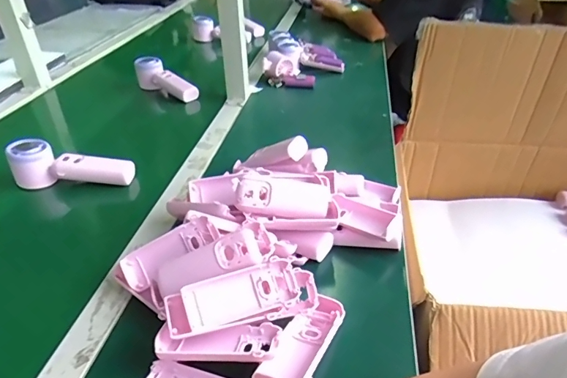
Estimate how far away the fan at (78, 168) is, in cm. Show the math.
Endpoints: (9, 168), (133, 162)
Actual size ≈ 18.1 cm
Size in pixels = √((133 − 9)² + (168 − 162)²) = 124 px
Focal length ≈ 440 px
Distance = focal length × actual size / size in pixels = 440 × 18.1 / 124 = 64.2 cm
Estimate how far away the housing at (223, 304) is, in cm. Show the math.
Endpoints: (166, 320), (298, 283)
Actual size ≈ 13.0 cm
Size in pixels = √((298 − 166)² + (320 − 283)²) = 137 px
Distance = focal length × actual size / size in pixels = 440 × 13.0 / 137 = 41.8 cm
